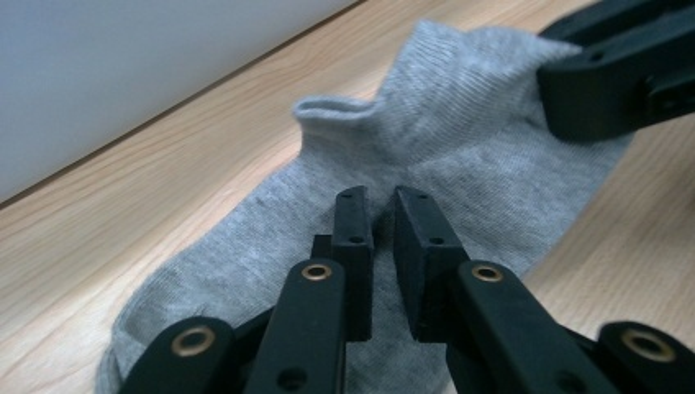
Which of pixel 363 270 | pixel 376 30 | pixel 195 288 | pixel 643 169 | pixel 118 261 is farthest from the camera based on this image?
pixel 376 30

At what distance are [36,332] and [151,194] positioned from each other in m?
0.049

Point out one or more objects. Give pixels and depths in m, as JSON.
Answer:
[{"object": "grey sock", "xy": [459, 138], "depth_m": 0.085}]

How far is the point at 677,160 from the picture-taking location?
0.454 feet

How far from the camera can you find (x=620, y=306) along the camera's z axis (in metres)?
0.106

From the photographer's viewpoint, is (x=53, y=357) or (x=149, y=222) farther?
(x=149, y=222)

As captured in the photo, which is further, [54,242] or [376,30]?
[376,30]

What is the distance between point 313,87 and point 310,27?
0.127 feet

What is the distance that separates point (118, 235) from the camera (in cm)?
11.3

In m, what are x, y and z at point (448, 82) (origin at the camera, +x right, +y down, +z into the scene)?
(0.023, -0.026, 0.080)

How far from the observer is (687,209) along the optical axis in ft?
0.414

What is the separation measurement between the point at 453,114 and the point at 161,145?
4.22 inches

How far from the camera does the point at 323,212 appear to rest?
0.319ft

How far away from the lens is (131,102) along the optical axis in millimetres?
125

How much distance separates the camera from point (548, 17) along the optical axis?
0.612 ft

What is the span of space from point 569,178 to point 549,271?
0.128 ft

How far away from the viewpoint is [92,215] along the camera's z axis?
11.6 centimetres

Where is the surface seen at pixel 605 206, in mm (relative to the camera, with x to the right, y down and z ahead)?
(92, 3, 124)
